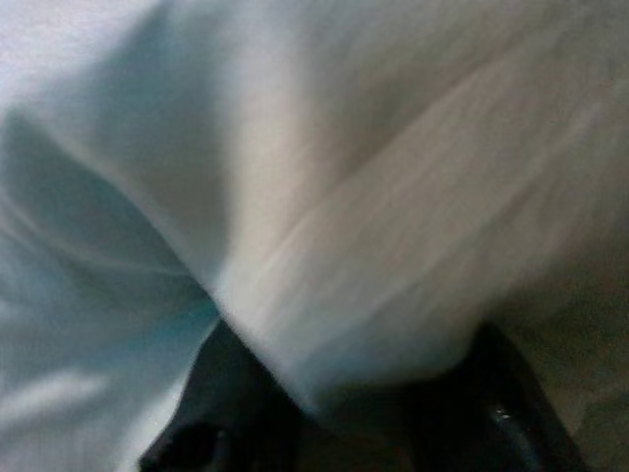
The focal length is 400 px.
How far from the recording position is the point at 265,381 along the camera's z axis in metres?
0.058

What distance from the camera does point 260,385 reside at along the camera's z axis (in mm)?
57
